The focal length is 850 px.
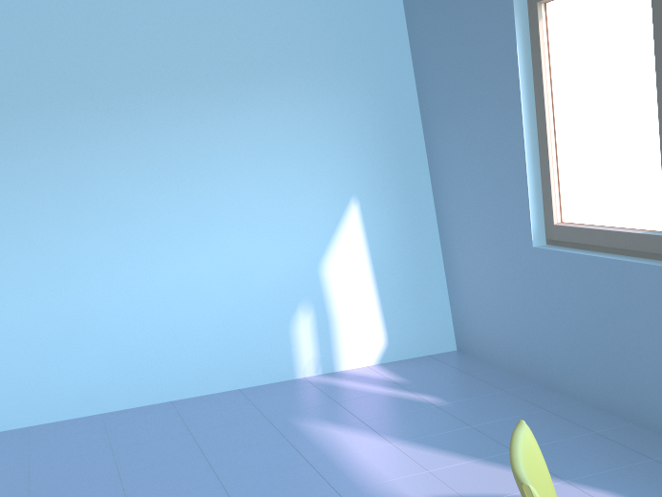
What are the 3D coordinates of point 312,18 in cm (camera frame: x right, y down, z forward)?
(-11, -135, 500)

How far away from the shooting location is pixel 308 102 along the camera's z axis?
496cm

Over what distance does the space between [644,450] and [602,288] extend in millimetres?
720

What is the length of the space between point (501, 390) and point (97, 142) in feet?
8.21

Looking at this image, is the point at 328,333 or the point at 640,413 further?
the point at 328,333

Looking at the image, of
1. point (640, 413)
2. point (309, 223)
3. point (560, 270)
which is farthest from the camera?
point (309, 223)

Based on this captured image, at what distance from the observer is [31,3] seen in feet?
14.7

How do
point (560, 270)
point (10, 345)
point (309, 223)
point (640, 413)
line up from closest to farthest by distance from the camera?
point (640, 413) → point (560, 270) → point (10, 345) → point (309, 223)

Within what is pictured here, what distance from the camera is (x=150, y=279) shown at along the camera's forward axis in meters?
4.62

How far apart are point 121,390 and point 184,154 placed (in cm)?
136

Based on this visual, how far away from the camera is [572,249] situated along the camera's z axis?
4031mm

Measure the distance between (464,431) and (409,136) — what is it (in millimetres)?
2009

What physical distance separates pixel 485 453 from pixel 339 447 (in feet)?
2.09

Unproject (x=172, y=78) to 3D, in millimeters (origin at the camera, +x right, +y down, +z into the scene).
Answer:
(-891, -954, 4714)

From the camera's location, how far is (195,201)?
15.5 feet

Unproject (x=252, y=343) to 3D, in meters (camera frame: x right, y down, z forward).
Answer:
(-0.45, 0.54, 4.82)

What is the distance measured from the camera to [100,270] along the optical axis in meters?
4.54

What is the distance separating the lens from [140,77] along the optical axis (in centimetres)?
465

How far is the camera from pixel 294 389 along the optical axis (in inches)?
186

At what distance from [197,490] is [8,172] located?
2.06 metres

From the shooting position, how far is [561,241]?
415cm

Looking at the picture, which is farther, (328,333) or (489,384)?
(328,333)

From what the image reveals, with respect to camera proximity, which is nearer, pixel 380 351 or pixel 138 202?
pixel 138 202
